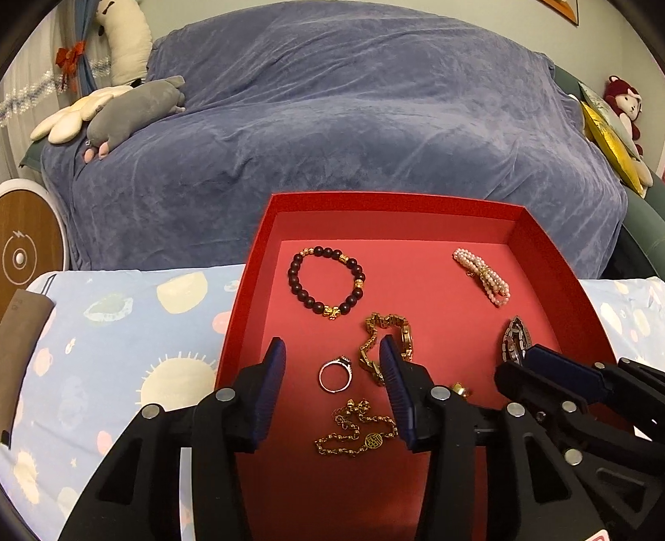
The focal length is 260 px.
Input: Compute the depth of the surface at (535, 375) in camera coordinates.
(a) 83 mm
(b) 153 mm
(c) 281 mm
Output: a
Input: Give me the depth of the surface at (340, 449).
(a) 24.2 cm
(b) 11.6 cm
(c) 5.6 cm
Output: b
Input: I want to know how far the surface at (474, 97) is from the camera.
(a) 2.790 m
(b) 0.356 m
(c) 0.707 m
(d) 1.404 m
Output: c
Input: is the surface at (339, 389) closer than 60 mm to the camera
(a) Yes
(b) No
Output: b
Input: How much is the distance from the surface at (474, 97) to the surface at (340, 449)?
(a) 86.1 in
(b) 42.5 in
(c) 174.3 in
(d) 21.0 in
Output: b
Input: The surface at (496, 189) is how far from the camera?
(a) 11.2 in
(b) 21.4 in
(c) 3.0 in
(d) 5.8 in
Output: b
